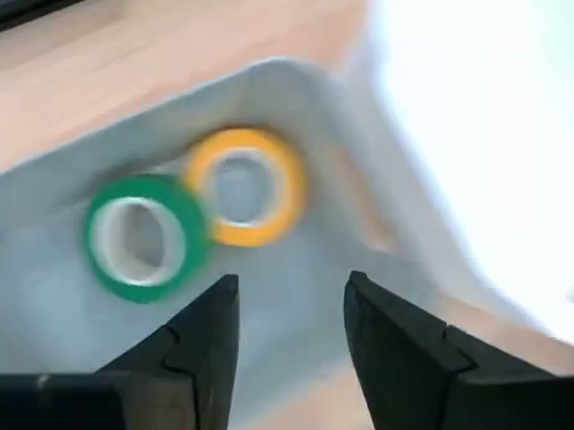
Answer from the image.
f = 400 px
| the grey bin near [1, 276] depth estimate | 7.6 inches |
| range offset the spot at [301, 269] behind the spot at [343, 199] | 1.4 inches |
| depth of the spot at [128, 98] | 8.7 inches |
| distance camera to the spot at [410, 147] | 8.2 inches |
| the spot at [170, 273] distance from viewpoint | 7.3 inches |
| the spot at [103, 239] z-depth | 7.2 inches |
